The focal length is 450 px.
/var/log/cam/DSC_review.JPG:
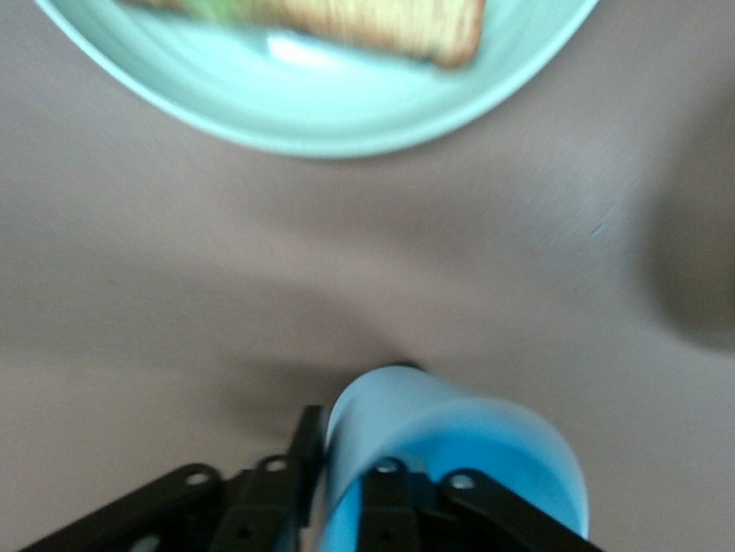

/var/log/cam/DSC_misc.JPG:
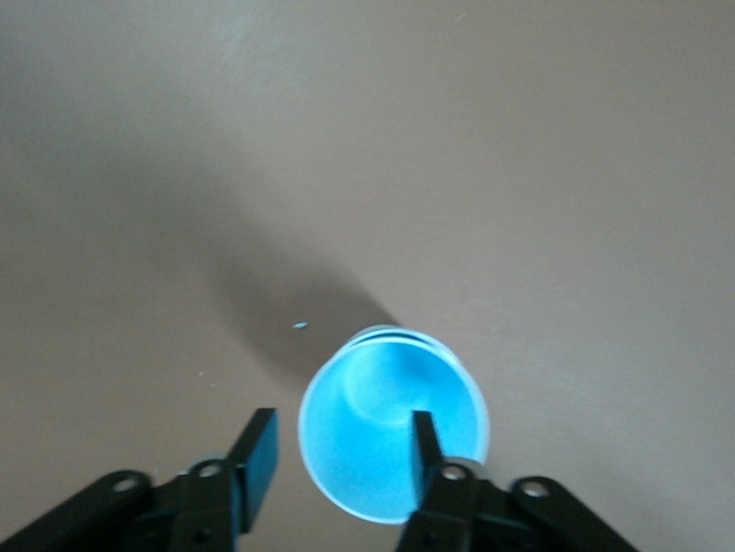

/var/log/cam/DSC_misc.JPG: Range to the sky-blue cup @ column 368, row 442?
I'd say 0.271 m.
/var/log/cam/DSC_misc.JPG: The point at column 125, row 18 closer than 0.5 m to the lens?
yes
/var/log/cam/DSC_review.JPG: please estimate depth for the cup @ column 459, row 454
That's 0.180 m.
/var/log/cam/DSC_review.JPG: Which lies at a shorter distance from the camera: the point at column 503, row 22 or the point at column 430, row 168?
The point at column 503, row 22 is in front.
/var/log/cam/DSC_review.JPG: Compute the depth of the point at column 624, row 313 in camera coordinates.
Roughly 0.199 m from the viewpoint.
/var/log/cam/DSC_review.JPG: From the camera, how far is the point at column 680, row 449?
Around 0.224 m.
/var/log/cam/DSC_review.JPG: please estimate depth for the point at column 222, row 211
I'd say 0.174 m.
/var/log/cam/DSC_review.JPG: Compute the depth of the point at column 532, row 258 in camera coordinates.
0.188 m from the camera.
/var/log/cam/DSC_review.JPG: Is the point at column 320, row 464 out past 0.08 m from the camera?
yes
